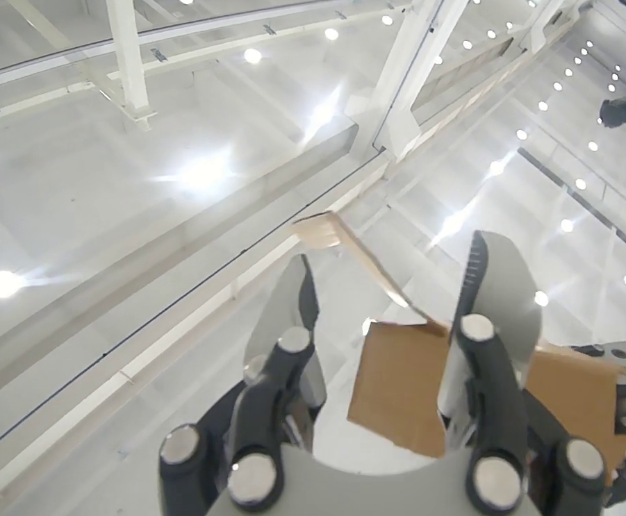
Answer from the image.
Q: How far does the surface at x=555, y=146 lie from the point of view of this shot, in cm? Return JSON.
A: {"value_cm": 551.4}
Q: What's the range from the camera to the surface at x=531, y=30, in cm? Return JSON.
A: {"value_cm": 585.6}
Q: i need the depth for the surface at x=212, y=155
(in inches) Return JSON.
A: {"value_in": 174.3}
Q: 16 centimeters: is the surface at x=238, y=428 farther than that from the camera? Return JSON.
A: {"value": false}
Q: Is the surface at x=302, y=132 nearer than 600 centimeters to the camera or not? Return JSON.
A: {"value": true}
